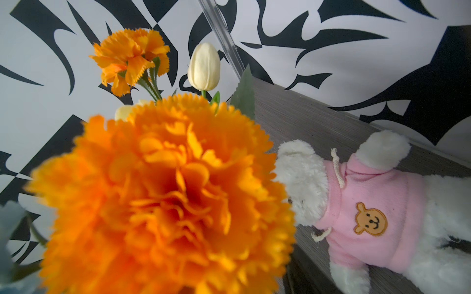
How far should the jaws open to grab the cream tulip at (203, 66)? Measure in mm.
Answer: 33 mm
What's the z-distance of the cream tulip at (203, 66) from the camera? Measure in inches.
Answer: 6.7 in
